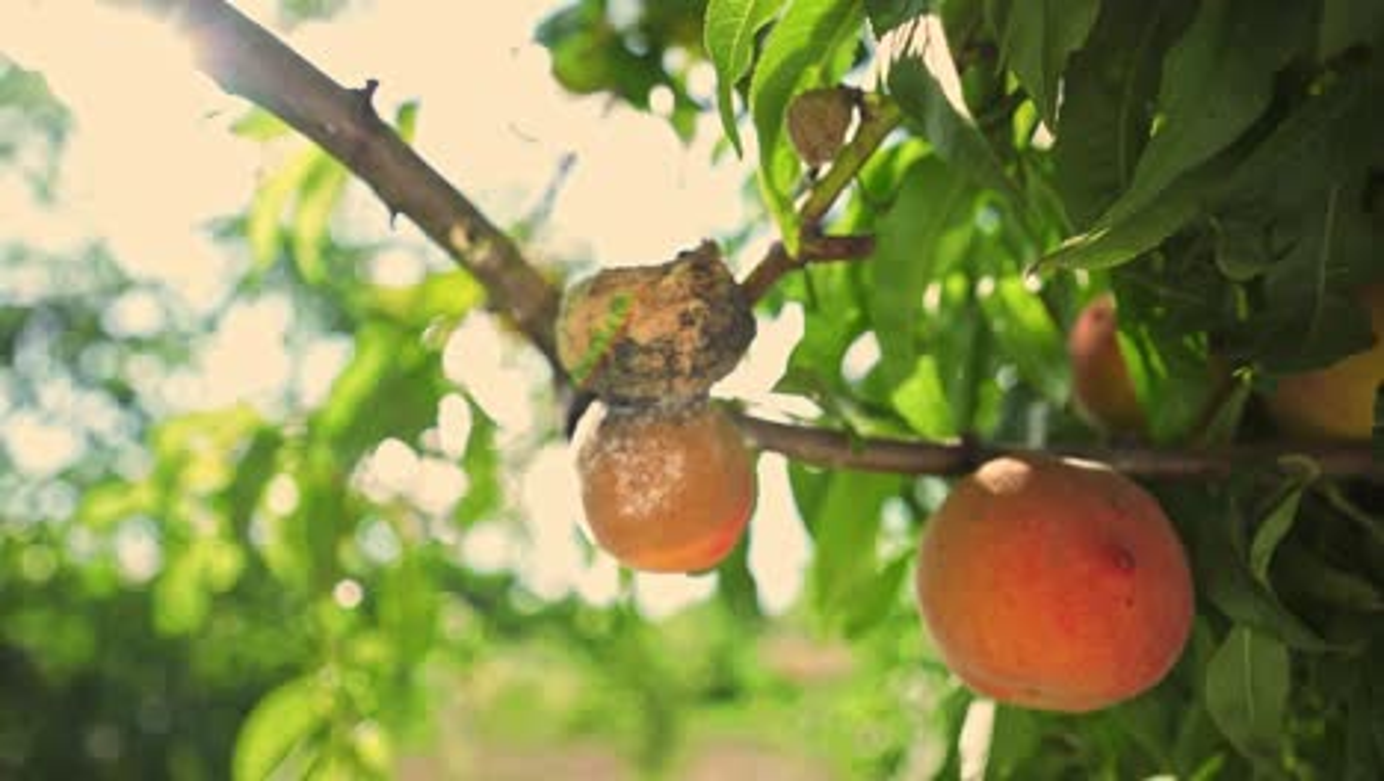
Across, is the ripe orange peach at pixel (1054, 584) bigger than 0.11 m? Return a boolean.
False
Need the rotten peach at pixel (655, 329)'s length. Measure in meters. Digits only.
0.049
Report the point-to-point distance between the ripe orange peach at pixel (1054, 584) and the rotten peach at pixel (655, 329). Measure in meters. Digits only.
0.125
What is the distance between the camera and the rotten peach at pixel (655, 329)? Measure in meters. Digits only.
0.570
